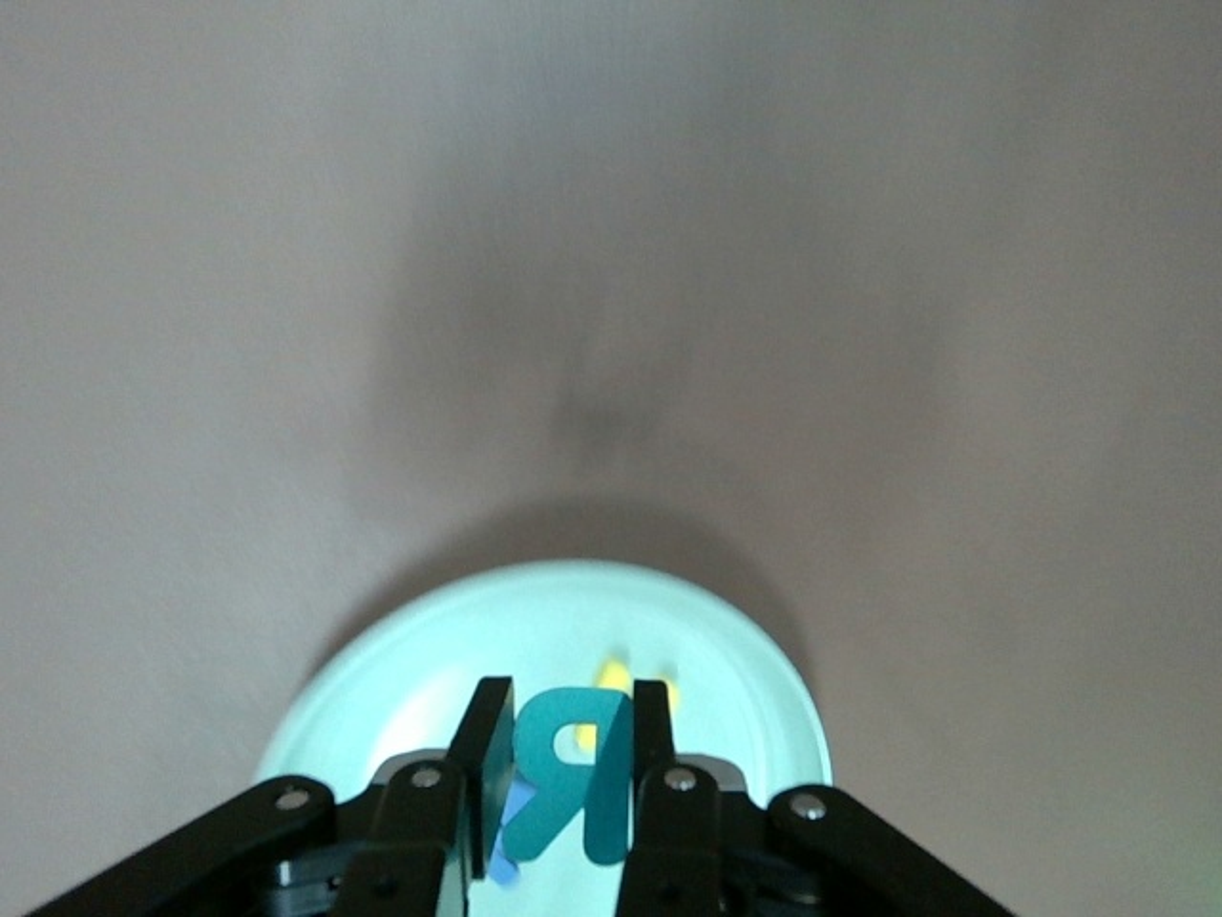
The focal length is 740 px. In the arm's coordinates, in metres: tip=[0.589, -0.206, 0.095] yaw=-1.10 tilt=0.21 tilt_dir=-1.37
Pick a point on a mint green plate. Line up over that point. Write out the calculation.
Mint green plate: pixel (545, 625)
Spot straight below the gripper: (570, 746)
Error right in the image ≈ 0.004 m
Error up in the image ≈ -0.004 m
Image right, in the arm's axes = (cos(yaw), sin(yaw)) = (cos(-1.10), sin(-1.10)) = (0.454, -0.891)
Image up, in the arm's axes = (-sin(yaw), cos(yaw)) = (0.891, 0.454)
Move = error right × image right + error up × image up = 0.004 × (0.454, -0.891) + (-0.004) × (0.891, 0.454) = (-0.002, -0.005) m
Target = tip + move = (0.589, -0.206) + (-0.002, -0.005) = (0.587, -0.211) m
Length of the move = √((-0.002)² + (-0.005)²) = 0.005 m
Lined up before the move (within 0.02 m)? 0.005 < 0.02, so yes
